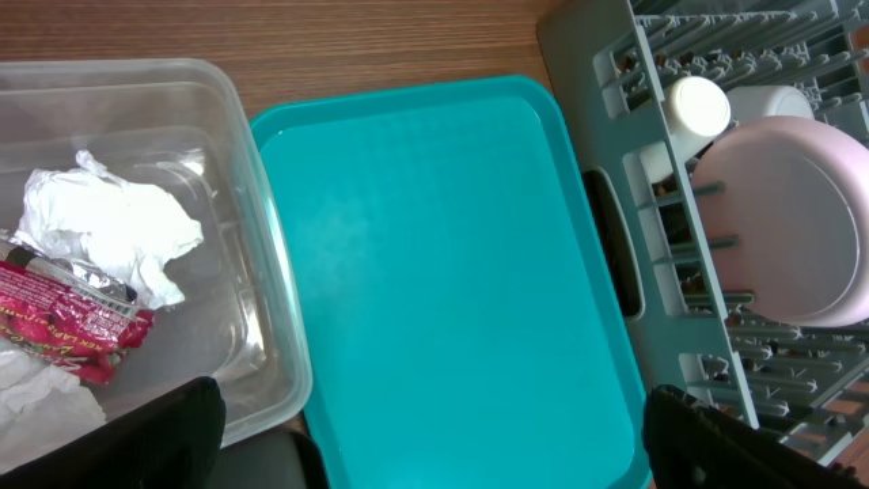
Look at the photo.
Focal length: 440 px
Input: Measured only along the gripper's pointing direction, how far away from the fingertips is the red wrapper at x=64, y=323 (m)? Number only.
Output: 0.116
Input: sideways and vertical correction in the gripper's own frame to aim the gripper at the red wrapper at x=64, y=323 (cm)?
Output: left by 19.4 and down by 6.5
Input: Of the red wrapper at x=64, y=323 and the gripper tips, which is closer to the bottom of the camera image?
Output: the gripper tips
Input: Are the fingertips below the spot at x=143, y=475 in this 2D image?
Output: no
